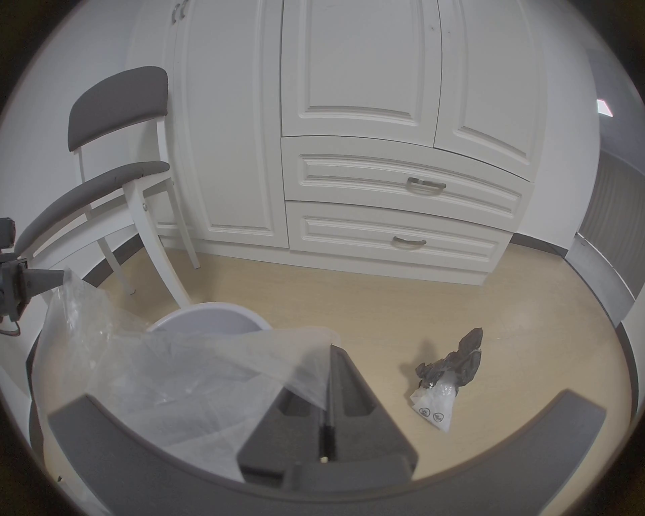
I want the depth gap: how far behind pixel (358, 354) is pixel (234, 262)? Measure in mm.
~291 millimetres
I want the depth gap: how far behind pixel (312, 158) is pixel (408, 232)? Measure in mm.
~79 millimetres
Is the gap between the camera and pixel (412, 318) smaller than 300 millimetres? True or false?
False
Is the gap between the camera and pixel (399, 353) smaller than 200 millimetres? True or false?
False
At what distance from the camera does pixel (438, 189) appear? Measure in mm.
~407 millimetres
I'd like to know the distance between pixel (399, 353) and pixel (412, 318). Measure in mm.
~127 millimetres
How distant is pixel (358, 354) from pixel (438, 189)? Measure in mm.
~483 millimetres
